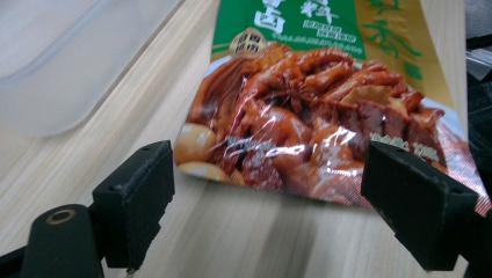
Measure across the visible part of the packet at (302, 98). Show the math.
Real size ≈ 16.3 cm
Edge pixels: (196, 94), (454, 106)
Size in the image = sqrt((454 - 196)^2 + (106 - 94)^2) = 258 px
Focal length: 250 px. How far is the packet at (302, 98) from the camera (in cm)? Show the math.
Distance from the camera = focal length * real size / size in the image = 250 * 16.3 / 258 = 15.8 cm
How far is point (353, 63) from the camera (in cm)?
16.0
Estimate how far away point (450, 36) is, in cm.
19.9
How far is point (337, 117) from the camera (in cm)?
14.0
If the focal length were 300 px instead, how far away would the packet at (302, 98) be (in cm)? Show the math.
Distance from the camera = focal length * real size / size in the image = 300 * 16.3 / 258 = 19.0 cm
